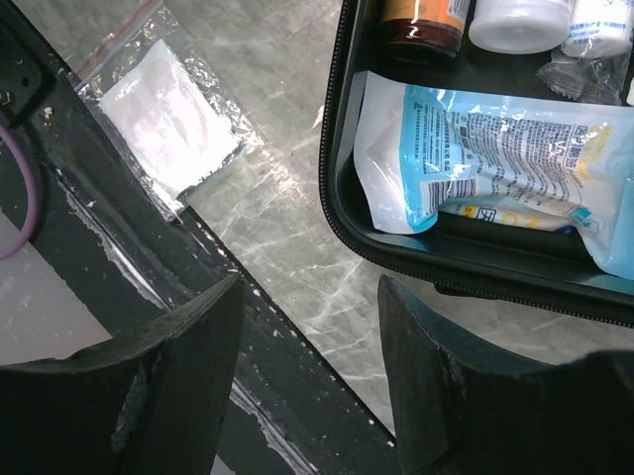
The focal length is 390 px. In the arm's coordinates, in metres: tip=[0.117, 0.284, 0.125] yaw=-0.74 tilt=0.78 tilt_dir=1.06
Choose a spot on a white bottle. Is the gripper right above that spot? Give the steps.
White bottle: at (513, 27)
Going straight down, the gripper lands at: (356, 243)
Gap right in the picture ≈ 0.082 m
Gap up in the picture ≈ 0.112 m
Picture right, in the arm's axes = (cos(yaw), sin(yaw)) = (cos(-0.74), sin(-0.74)) = (0.738, -0.674)
Picture up, in the arm's axes = (-sin(yaw), cos(yaw)) = (0.674, 0.738)
Move = gap right × picture right + gap up × picture up = 0.082 × (0.738, -0.674) + 0.112 × (0.674, 0.738) = (0.136, 0.027) m
Target = tip + move = (0.117, 0.284) + (0.136, 0.027) = (0.253, 0.311) m
Length of the move = √(0.136² + 0.027²) = 0.139 m
Lined up (within 0.02 m)? 0.139 ≥ 0.02, so no
